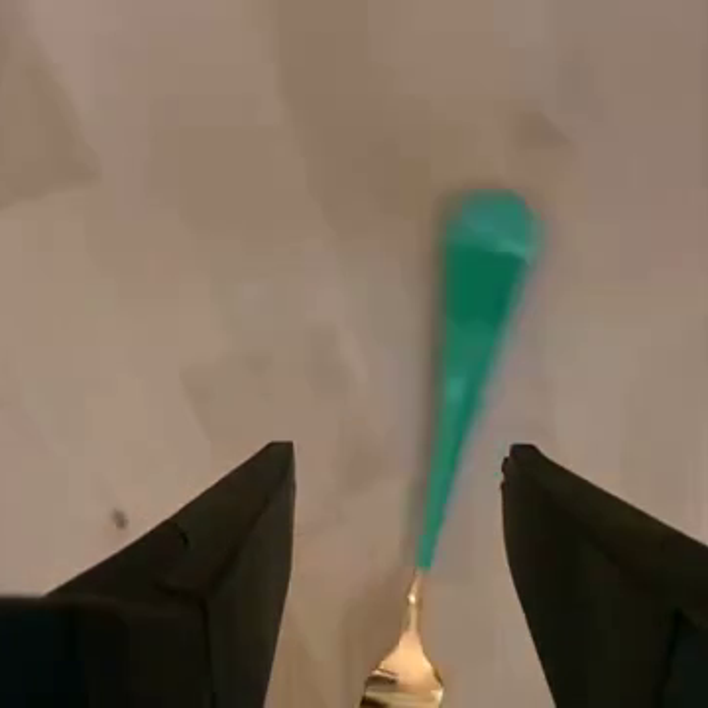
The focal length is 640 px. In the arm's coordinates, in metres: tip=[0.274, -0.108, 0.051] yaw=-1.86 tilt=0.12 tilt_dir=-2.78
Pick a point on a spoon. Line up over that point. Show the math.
Spoon: pixel (465, 374)
Going straight down, the gripper lands at: (366, 333)
Error right in the image ≈ 0.025 m
Error up in the image ≈ -0.011 m
Image right, in the arm's axes = (cos(yaw), sin(yaw)) = (cos(-1.86), sin(-1.86)) = (-0.285, -0.958)
Image up, in the arm's axes = (-sin(yaw), cos(yaw)) = (0.958, -0.285)
Move = error right × image right + error up × image up = 0.025 × (-0.285, -0.958) + (-0.011) × (0.958, -0.285) = (-0.018, -0.021) m
Goal = tip + move = (0.274, -0.108) + (-0.018, -0.021) = (0.256, -0.129) m
Distance to move = √((-0.018)² + (-0.021)²) = 0.028 m
Lined up before moving (within 0.02 m)? 0.028 ≥ 0.02, so no
